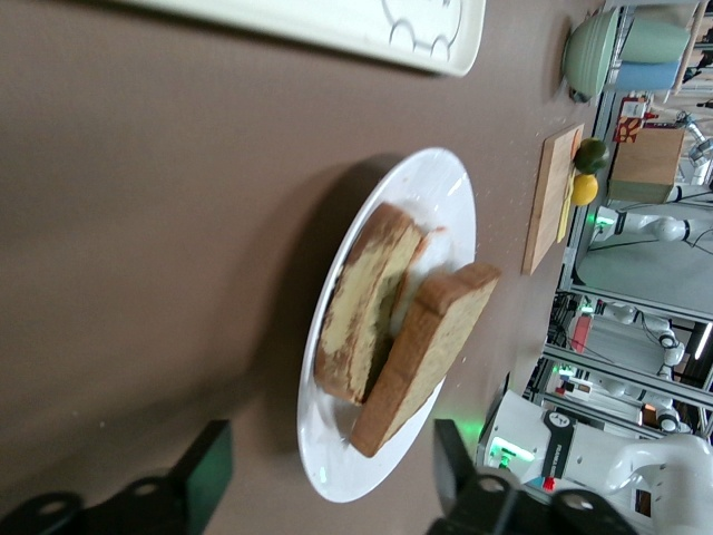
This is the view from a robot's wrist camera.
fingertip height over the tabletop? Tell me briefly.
The tips are 5.9 cm up.
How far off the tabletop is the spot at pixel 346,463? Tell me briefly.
It's 2.3 cm up.
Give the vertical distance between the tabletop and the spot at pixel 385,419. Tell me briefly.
Its height is 4.7 cm.
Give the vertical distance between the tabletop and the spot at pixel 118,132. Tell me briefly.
Its height is 0.0 cm.
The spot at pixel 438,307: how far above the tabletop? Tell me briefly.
Its height is 6.4 cm.
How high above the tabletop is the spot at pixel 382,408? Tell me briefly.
It's 4.5 cm up.
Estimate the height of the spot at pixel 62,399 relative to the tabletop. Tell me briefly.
It's 0.0 cm up.
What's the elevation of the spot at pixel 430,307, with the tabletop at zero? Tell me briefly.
It's 6.0 cm up.
